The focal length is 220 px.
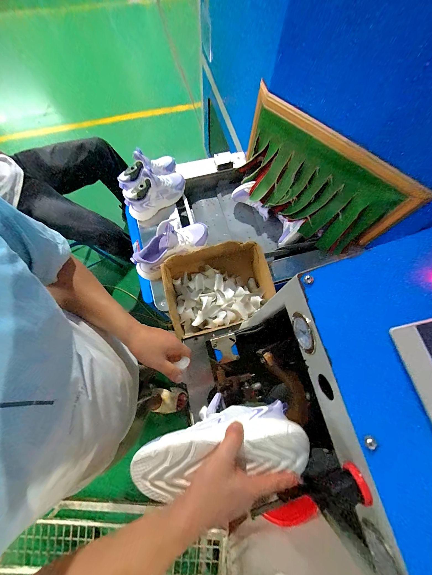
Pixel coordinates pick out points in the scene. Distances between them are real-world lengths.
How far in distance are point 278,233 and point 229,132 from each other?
637mm

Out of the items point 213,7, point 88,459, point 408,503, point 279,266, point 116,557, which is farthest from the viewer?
point 213,7

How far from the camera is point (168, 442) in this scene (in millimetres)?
341

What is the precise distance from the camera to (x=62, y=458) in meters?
0.287

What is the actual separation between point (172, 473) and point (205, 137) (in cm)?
201.9

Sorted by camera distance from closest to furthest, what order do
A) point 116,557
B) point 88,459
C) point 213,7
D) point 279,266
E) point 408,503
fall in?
point 408,503, point 116,557, point 88,459, point 279,266, point 213,7

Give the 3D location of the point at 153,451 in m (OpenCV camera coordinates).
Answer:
(-0.096, 0.252, 0.338)

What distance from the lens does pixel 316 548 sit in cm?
78.4

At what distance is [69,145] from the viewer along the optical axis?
113.1cm

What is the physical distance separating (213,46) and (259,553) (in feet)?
7.062

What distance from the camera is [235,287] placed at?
2.423ft

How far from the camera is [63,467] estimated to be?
0.953ft

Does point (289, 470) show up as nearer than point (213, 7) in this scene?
Yes

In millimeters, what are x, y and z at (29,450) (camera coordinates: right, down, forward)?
(-201, 176, 238)

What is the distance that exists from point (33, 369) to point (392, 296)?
0.406 metres

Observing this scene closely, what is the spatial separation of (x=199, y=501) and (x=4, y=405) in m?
0.276

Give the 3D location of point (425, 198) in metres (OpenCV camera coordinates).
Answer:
(0.532, -0.226, 0.560)

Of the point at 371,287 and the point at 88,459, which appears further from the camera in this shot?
the point at 88,459

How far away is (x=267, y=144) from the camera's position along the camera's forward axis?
798 mm

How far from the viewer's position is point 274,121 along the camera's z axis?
707 mm

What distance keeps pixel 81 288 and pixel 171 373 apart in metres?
0.232

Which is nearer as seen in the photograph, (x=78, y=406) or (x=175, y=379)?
(x=78, y=406)

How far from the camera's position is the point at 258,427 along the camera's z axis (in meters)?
0.357
